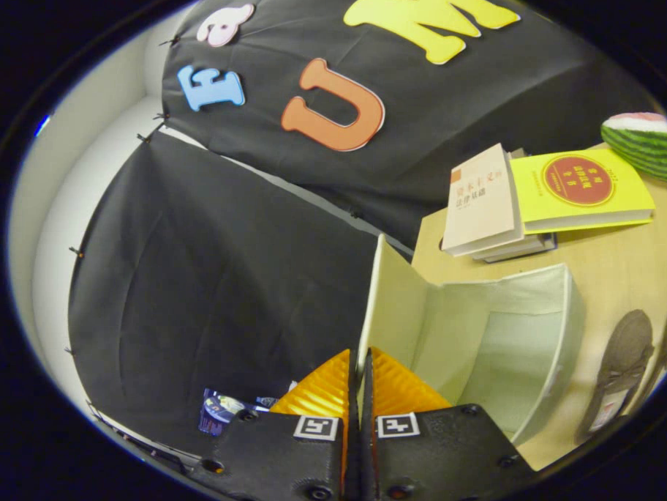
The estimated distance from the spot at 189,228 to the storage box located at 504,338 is 1207 mm.
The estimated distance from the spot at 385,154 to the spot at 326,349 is 941 mm.
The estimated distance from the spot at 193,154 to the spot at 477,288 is 1223 mm.
